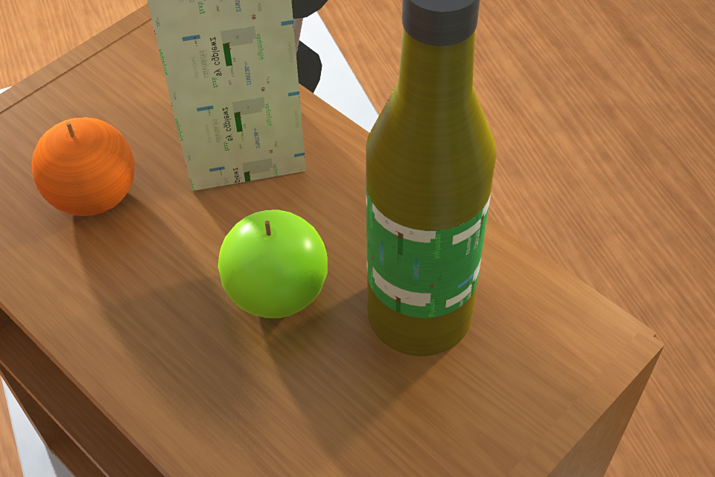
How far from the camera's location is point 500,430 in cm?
51.6

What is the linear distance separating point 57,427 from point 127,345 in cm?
42.6

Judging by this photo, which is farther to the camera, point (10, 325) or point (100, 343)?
point (10, 325)

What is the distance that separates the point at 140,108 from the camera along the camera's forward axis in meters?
0.661

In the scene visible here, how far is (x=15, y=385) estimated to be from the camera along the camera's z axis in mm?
843

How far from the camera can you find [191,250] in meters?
0.590

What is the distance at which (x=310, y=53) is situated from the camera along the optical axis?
3.441 feet

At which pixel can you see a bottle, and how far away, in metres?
(428, 185), 0.429 metres

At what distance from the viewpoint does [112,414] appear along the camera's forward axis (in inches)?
20.67

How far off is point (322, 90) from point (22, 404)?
1.839ft

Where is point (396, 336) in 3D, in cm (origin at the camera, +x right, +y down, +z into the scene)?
(2.1, 5.3, 53.4)

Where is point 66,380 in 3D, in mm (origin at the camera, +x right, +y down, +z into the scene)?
(-225, 110, 759)

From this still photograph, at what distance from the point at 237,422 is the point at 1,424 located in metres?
1.404

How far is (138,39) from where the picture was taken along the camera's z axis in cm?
70.2

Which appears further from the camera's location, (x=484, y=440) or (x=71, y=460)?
(x=71, y=460)

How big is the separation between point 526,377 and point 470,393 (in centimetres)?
3.3

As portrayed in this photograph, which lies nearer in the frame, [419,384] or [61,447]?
[419,384]

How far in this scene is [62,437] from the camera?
94.4 cm
